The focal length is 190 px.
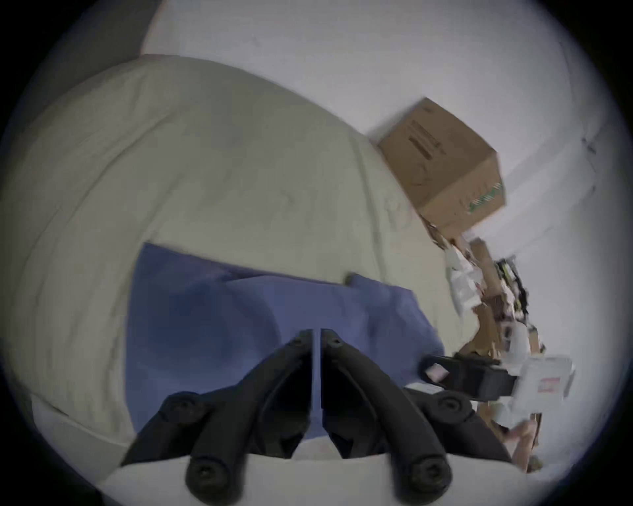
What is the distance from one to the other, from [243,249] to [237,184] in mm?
102

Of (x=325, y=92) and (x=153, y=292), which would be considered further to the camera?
(x=325, y=92)

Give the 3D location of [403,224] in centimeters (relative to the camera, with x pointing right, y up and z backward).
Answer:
(26.9, 9.1, -54.2)

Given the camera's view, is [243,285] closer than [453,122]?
Yes

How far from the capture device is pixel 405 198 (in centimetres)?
74.9

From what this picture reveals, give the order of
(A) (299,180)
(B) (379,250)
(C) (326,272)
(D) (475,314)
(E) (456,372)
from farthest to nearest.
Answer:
(D) (475,314) > (B) (379,250) > (A) (299,180) > (C) (326,272) > (E) (456,372)

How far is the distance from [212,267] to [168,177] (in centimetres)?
13.4

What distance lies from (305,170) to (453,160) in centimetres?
76.4

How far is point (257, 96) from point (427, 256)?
769 millimetres

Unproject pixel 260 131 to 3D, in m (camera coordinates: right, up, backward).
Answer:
(-0.119, 0.257, -0.330)

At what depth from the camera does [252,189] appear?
9.56 inches

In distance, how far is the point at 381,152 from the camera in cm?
102.6

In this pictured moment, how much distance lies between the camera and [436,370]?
0.165 m

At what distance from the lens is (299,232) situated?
0.841 feet

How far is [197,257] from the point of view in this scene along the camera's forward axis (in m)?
0.159

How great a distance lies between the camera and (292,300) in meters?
0.194

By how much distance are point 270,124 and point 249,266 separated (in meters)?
0.375

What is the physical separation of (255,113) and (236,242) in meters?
0.383

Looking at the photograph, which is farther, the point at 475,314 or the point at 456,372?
the point at 475,314

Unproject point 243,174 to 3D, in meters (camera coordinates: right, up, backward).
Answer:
(-0.108, 0.117, -0.247)

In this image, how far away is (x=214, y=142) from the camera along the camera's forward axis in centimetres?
24.1

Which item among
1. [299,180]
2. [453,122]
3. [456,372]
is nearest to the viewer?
[456,372]

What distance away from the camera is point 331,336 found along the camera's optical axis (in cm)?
9.6
